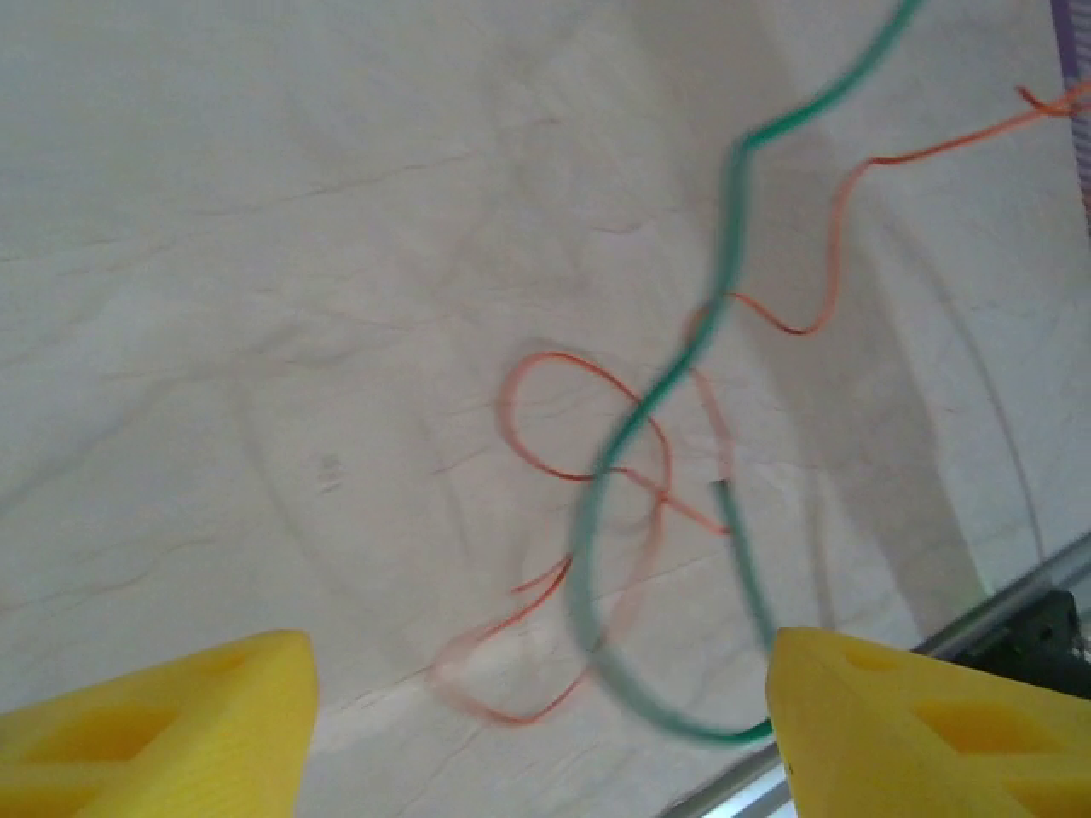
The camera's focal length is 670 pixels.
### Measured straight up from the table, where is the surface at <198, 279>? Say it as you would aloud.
Zero millimetres.

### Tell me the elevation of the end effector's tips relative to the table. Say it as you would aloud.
One hundred thirty-two millimetres.

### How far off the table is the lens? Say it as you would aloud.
Two hundred fourteen millimetres.

